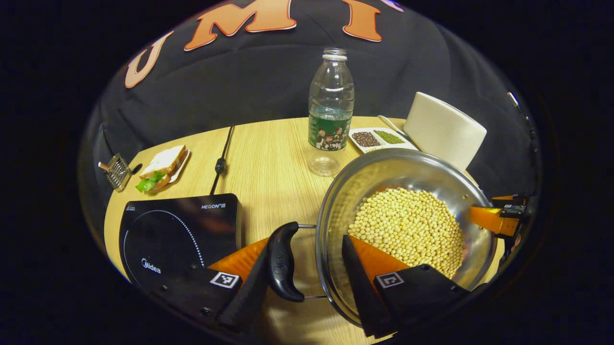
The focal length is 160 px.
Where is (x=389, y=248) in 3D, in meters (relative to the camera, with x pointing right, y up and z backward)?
(0.103, -0.105, -0.149)

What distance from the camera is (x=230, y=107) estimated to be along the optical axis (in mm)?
429

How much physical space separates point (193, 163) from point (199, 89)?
307 mm

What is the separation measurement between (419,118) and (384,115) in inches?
11.69

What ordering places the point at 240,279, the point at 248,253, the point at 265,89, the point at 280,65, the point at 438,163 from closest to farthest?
the point at 240,279 → the point at 248,253 → the point at 438,163 → the point at 280,65 → the point at 265,89

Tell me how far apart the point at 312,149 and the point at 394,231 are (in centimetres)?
17.8

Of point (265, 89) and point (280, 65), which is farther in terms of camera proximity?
point (265, 89)

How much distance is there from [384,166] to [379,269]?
153mm

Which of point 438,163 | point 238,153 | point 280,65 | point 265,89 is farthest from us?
point 265,89

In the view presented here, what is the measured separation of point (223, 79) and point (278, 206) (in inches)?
18.54

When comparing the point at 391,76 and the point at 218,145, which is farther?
the point at 391,76

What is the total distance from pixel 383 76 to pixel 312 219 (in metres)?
0.63

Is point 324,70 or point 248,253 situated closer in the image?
point 248,253

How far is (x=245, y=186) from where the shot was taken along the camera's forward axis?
0.787ft

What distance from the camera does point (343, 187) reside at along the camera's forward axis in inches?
6.17

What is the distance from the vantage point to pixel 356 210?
193 mm

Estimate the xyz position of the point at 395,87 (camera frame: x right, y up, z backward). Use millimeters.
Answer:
(379, 420, -471)

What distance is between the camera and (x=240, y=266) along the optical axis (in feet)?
0.28

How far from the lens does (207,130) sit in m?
0.47

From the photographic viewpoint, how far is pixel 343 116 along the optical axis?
0.18 metres

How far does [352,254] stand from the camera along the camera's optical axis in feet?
0.35

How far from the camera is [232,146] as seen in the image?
0.33 metres

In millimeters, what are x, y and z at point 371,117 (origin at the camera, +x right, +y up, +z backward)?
(240, 239, -493)
